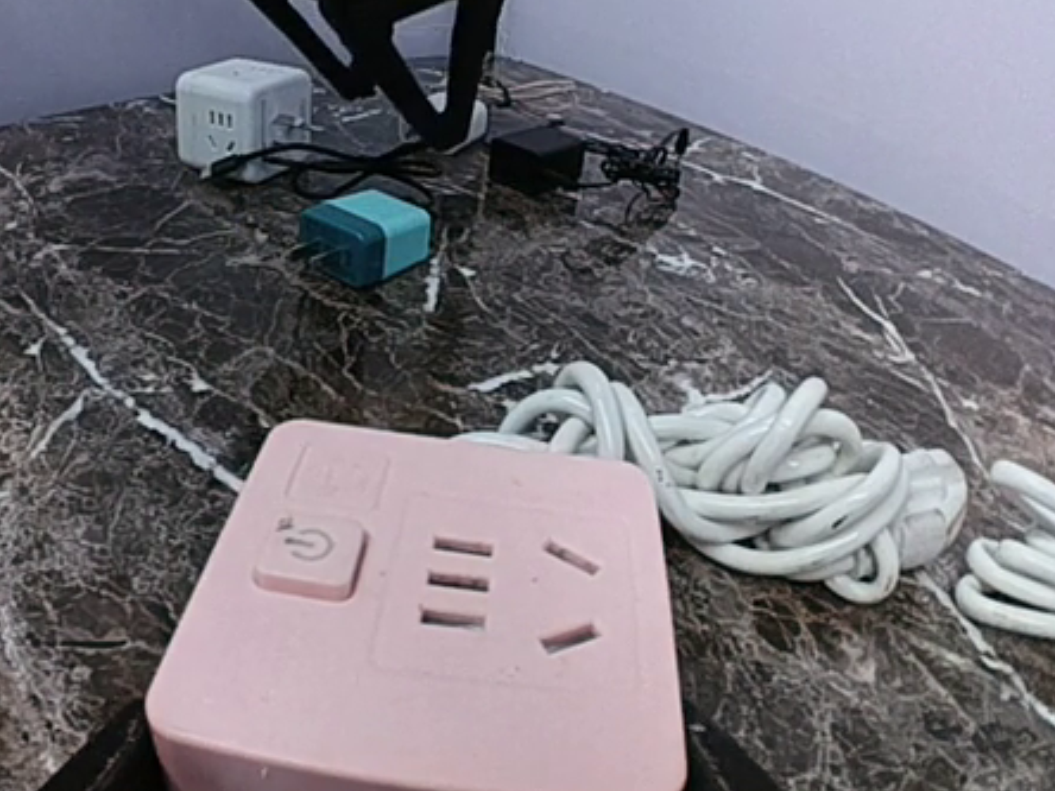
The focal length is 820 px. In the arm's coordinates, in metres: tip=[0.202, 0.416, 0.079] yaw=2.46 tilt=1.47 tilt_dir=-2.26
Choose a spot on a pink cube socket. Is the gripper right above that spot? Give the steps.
Pink cube socket: at (426, 666)
Where the gripper would land: (415, 748)
Offset right in the image: about -0.001 m
Offset up in the image: about 0.001 m
Image right, in the arm's axes = (cos(yaw), sin(yaw)) = (cos(2.46), sin(2.46)) = (-0.777, 0.630)
Image up, in the arm's axes = (-sin(yaw), cos(yaw)) = (-0.630, -0.777)
Move = offset right * image right + offset up * image up = -0.001 * (-0.777, 0.630) + 0.001 * (-0.630, -0.777) = (0.000, -0.001) m
New position = tip + move = (0.202, 0.416) + (0.000, -0.001) = (0.202, 0.415) m
Distance to move = sqrt(0.000^2 + (-0.001)^2) = 0.001 m
Lined up (within 0.02 m)? 0.001 < 0.02, so yes
